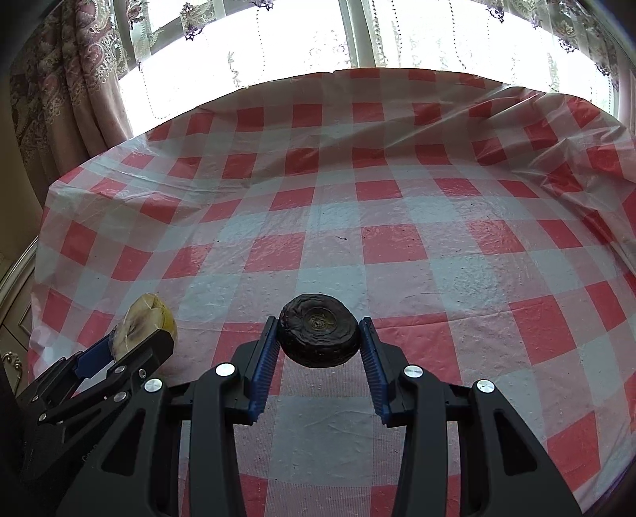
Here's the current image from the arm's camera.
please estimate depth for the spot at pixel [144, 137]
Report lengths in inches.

Looks like 16in.

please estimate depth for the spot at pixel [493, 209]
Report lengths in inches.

Looks like 9in.

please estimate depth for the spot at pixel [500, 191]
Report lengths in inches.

Looks like 11in.

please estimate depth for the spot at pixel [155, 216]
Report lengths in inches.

Looks like 13in.

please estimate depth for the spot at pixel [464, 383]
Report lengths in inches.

Looks like 5in.

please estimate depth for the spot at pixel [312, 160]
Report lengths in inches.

Looks like 15in.

